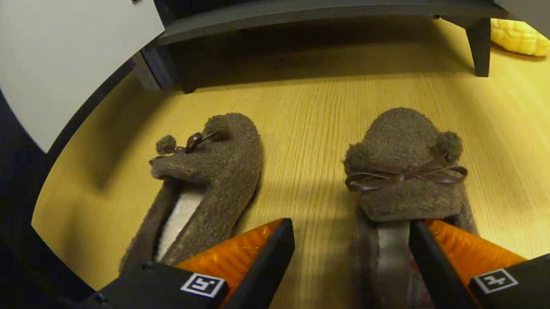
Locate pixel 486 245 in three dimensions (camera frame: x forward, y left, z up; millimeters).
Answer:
(84, -93, -57)

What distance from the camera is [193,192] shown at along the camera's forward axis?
0.22 meters

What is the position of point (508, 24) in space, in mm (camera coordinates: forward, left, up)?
(227, -365, 230)

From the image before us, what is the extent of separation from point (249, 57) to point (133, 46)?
0.23 m

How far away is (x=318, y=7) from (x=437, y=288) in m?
0.29

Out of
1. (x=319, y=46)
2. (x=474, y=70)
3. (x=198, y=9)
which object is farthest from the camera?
(x=319, y=46)

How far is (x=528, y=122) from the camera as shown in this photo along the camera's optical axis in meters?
0.19

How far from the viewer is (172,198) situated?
215 mm

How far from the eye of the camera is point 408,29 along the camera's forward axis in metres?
0.38

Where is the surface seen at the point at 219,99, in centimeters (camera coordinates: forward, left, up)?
(37.3, 8.6, 8.9)

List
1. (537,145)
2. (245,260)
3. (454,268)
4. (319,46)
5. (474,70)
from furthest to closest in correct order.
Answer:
1. (319,46)
2. (474,70)
3. (537,145)
4. (245,260)
5. (454,268)

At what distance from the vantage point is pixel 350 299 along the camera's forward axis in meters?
0.16

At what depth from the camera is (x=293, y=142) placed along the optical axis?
0.28m

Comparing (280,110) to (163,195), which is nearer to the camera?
(163,195)

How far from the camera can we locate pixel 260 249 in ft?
0.42

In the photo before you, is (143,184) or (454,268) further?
(143,184)

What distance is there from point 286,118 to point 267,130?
0.096 feet

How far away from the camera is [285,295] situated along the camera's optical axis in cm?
18.1

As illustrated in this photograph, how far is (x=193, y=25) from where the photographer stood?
11.36 inches

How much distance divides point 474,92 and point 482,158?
126 mm

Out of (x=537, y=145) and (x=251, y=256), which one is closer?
(x=251, y=256)

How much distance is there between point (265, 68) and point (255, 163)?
0.23 meters

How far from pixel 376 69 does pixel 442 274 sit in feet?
1.08
